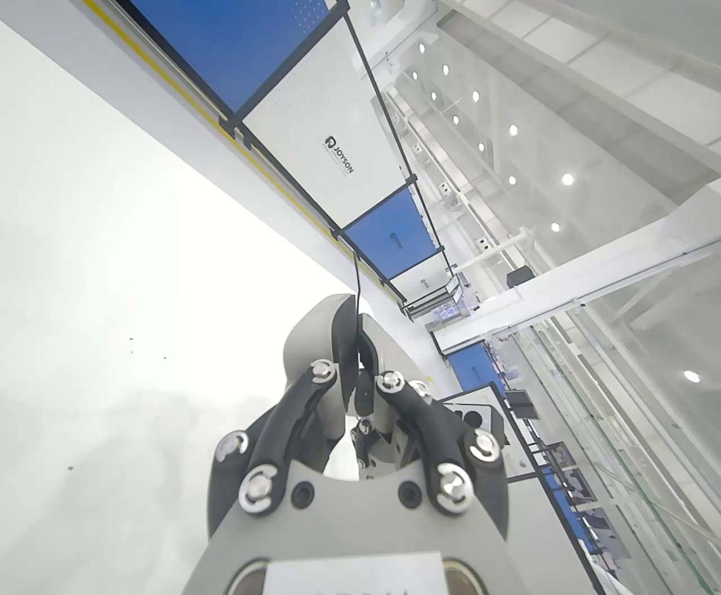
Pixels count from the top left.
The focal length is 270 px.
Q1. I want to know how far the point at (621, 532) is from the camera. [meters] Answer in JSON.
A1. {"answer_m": 3.264}

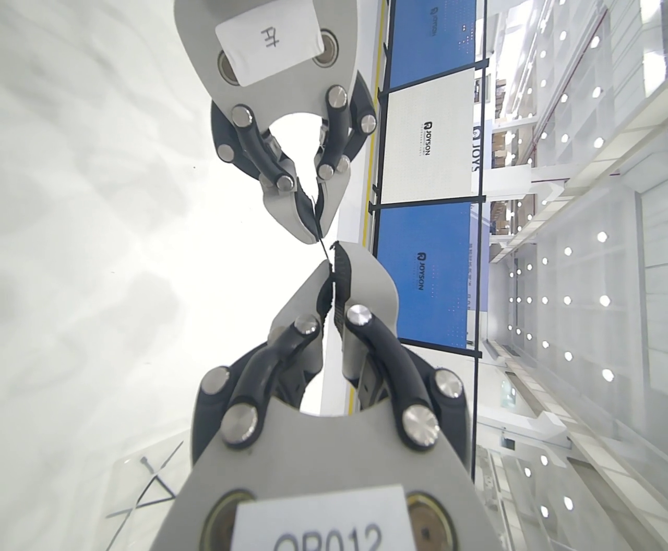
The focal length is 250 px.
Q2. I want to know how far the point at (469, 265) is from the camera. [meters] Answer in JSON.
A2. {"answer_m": 2.153}

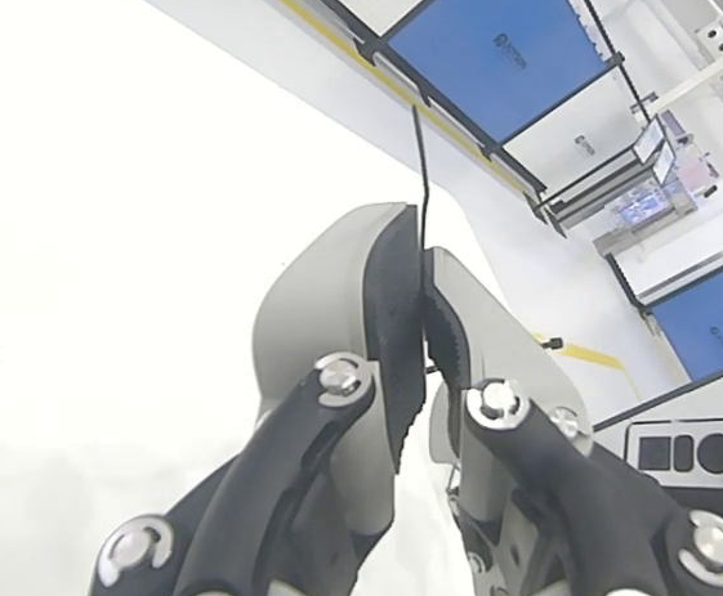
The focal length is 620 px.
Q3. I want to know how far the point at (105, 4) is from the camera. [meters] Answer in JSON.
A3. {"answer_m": 0.412}

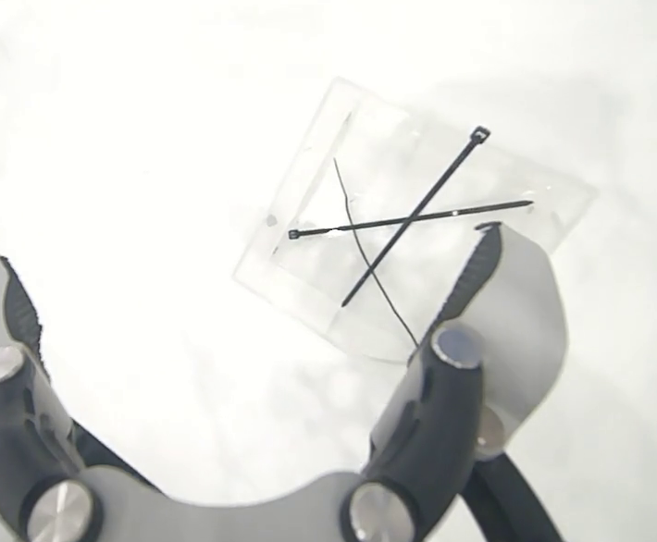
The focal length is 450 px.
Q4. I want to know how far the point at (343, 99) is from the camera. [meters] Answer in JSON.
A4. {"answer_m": 0.196}

